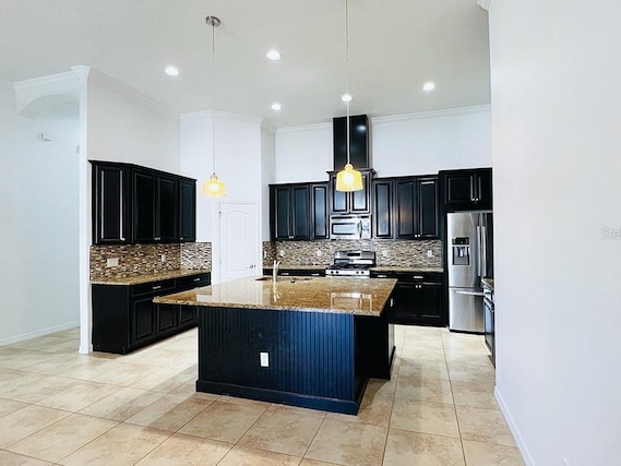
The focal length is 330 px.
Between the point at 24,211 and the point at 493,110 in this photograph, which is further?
the point at 24,211

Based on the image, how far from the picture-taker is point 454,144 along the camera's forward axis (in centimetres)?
579

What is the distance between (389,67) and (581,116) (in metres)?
3.32

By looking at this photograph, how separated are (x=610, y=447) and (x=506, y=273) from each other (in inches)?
59.5

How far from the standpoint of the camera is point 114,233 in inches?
177

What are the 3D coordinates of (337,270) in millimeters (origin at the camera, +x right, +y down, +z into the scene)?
(473, 638, 5695)

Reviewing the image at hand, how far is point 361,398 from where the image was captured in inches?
114

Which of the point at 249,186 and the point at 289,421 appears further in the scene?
the point at 249,186

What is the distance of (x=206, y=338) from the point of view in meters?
3.15

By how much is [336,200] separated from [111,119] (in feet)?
12.1

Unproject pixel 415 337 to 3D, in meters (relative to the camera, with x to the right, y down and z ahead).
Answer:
(1.52, 1.52, 4.78)

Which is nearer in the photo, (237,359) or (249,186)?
(237,359)

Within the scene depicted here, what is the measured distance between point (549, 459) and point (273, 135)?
20.3ft

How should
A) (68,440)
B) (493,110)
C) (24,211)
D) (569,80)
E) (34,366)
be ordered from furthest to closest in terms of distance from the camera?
(24,211) > (34,366) > (493,110) > (68,440) > (569,80)

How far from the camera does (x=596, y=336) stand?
125 centimetres

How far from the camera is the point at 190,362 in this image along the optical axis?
3.93m

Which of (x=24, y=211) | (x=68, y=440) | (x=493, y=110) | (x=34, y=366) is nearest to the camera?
(x=68, y=440)

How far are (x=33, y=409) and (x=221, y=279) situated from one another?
10.4 feet

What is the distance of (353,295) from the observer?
2892 millimetres

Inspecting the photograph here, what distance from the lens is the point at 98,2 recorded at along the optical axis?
3104 millimetres

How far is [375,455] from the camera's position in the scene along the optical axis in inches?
86.0

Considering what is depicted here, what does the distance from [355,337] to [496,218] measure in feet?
5.21

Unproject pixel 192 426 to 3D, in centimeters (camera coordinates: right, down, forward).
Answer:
(-91, 149, 258)
